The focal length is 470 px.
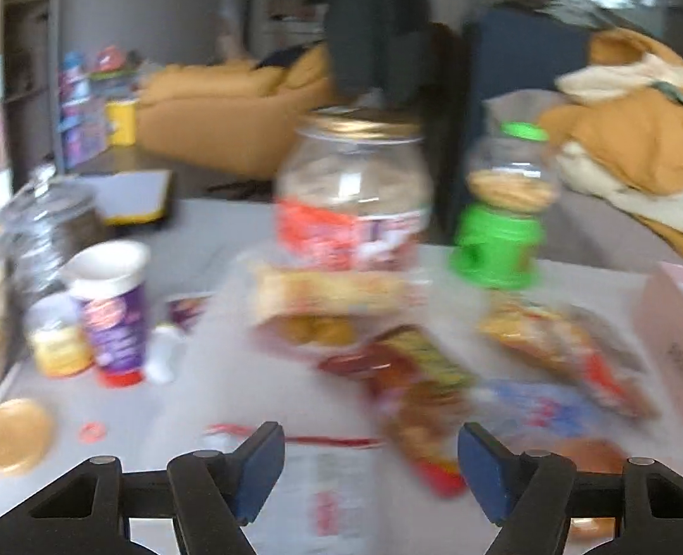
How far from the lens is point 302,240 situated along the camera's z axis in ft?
1.16

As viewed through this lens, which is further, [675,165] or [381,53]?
[381,53]

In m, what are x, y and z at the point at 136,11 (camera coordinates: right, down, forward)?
(-1.495, -1.945, 2.813)

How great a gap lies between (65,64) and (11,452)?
2782 millimetres

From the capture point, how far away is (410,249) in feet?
1.20

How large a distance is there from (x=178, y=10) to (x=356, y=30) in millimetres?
2974

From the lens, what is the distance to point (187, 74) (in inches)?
55.05

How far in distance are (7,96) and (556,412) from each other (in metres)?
2.45

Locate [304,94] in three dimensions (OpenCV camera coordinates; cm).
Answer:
(-11.6, -56.1, 137.7)

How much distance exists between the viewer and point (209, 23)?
3.76m

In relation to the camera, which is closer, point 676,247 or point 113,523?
point 113,523

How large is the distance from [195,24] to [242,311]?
13.813ft

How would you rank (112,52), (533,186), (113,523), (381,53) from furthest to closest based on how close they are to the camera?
1. (112,52)
2. (381,53)
3. (533,186)
4. (113,523)

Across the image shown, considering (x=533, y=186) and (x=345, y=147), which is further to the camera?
(x=533, y=186)

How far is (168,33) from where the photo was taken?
10.863ft

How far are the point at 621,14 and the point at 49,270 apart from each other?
198.0 cm

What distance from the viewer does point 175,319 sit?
1.733 feet

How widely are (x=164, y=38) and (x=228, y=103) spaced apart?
2.58 metres

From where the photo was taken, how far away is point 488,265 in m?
0.42

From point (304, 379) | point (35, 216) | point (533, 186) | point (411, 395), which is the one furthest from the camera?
point (35, 216)

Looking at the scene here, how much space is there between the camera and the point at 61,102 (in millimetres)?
2280

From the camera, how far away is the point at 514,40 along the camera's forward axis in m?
1.37

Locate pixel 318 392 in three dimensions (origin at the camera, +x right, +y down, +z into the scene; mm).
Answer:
(-15, 70, 284)
